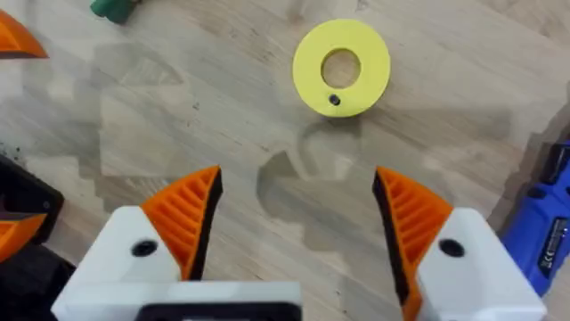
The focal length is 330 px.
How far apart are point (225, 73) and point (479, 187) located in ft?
0.893

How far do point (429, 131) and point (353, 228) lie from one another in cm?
12.1

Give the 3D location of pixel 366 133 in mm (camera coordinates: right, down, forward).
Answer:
(76, -22, 319)

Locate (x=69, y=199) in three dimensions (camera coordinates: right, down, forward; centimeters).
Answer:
(-25.9, 5.1, 38.2)

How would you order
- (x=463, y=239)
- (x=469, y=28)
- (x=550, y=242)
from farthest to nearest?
(x=469, y=28)
(x=550, y=242)
(x=463, y=239)

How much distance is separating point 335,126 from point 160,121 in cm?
18.7

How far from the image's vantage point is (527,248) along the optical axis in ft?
0.880

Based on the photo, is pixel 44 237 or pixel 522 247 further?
pixel 44 237

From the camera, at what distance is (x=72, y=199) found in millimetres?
381

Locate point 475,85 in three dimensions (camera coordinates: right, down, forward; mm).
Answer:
(171, -65, 298)

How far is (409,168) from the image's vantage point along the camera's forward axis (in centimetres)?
31.6

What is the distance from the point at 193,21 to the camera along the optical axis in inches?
13.12

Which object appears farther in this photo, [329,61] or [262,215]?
[262,215]

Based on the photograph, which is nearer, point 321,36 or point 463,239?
point 463,239

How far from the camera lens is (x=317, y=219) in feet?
1.105

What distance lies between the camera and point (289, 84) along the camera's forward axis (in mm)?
325

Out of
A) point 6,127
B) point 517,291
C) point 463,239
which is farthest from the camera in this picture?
point 6,127

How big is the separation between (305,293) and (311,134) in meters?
0.171

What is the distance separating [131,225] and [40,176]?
12.54 inches

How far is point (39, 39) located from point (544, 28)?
0.508 meters

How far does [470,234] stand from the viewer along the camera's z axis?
0.158 m

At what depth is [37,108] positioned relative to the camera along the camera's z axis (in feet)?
1.225

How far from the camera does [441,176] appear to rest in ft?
1.025
